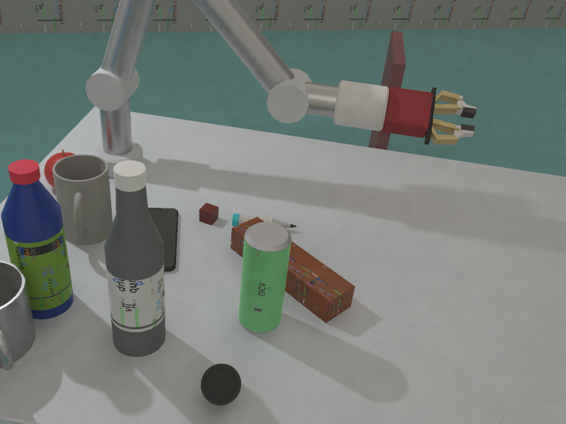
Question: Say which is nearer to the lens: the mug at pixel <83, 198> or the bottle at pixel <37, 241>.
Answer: the bottle

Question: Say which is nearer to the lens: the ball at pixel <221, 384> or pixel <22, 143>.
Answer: the ball at pixel <221, 384>

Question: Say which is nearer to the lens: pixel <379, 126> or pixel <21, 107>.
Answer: pixel <379, 126>

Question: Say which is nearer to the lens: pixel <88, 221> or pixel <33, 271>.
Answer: pixel <33, 271>

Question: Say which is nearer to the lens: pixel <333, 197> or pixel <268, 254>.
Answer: pixel <268, 254>

